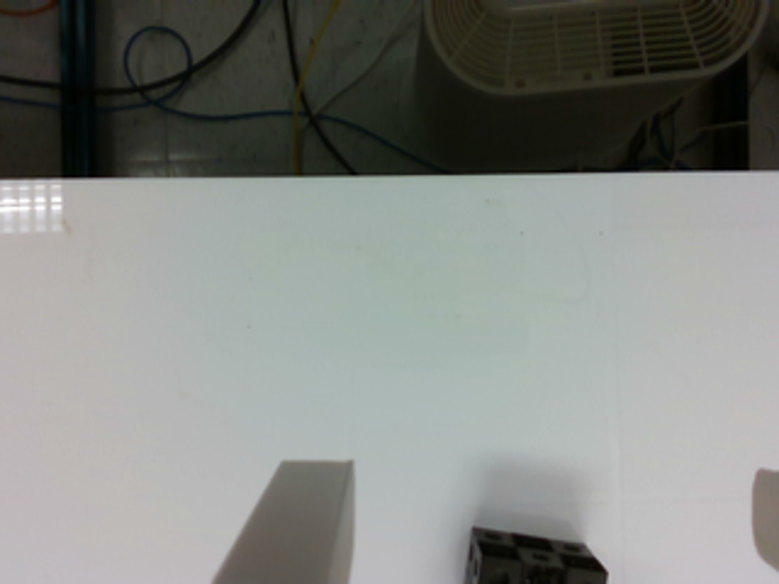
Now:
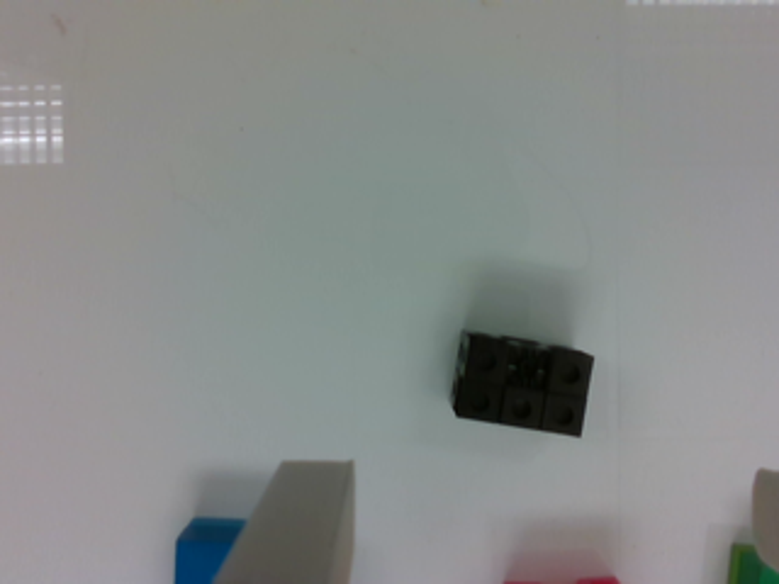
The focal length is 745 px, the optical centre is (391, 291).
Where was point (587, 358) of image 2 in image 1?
[601, 573]
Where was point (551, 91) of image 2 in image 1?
[556, 285]
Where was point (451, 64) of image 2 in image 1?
[455, 260]
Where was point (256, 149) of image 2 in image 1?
[262, 347]
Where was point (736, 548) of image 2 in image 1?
out of view
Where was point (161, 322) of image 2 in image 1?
[167, 525]
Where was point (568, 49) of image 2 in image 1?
[572, 244]
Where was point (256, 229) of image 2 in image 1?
[262, 428]
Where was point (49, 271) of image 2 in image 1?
[54, 474]
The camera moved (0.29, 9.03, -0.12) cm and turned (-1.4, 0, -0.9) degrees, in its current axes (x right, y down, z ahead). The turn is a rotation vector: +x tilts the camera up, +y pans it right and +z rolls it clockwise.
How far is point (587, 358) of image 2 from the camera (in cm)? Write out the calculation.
In image 1: (601, 573)
Lens distortion: small
Corrected for the turn = (601, 573) rotated by (1.4, 0, 0.9) degrees = (595, 556)
Disparity in y = 556 − 358 = 198 px
Pixels from centre = 556 − 291 = 265 px
Depth = (focal length × move down − pixels from centre × move ahead) ÷ disparity = (745 × 9.03 − 265 × (-0.12)) ÷ 198 = (6727.35 − (-31.8)) ÷ 198 = 6759.15 ÷ 198 = 34.1 cm
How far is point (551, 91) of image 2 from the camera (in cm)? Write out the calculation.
In image 1: (556, 285)
Lens distortion: small
Corrected for the turn = (556, 285) rotated by (1.4, 0, 0.9) degrees = (556, 269)
Disparity in y = 269 − 91 = 178 px
Pixels from centre = 269 − 291 = -22 px
Depth = (focal length × move down − pixels from centre × move ahead) ÷ disparity = (745 × 9.03 − (-22) × (-0.12)) ÷ 178 = (6727.35 − 2.64) ÷ 178 = 6724.71 ÷ 178 = 37.8 cm
